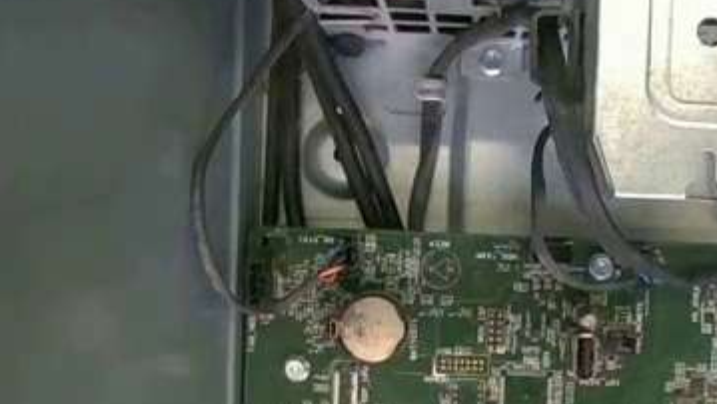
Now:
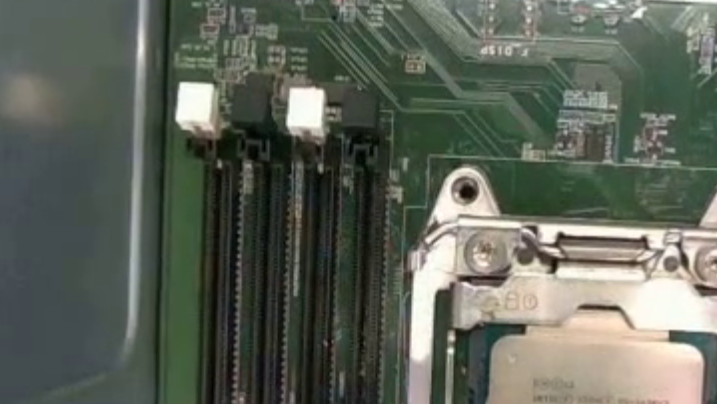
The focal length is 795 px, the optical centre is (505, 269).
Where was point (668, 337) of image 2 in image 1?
out of view
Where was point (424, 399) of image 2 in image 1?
out of view
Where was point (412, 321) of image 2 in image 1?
out of view
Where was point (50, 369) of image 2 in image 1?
out of view
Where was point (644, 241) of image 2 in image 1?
out of view
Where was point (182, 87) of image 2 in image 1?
out of view
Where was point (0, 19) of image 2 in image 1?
out of view
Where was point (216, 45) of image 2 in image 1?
out of view
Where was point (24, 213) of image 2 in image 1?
out of view
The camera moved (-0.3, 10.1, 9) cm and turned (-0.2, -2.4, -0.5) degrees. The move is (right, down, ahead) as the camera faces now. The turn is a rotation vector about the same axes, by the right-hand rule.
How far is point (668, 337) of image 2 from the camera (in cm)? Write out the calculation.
Match in image 1: out of view, so can't triangulate
Depth by eye ≈ 15.9 cm
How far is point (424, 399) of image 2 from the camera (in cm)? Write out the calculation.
Match in image 1: out of view, so can't triangulate
Depth by eye ≈ 16.5 cm
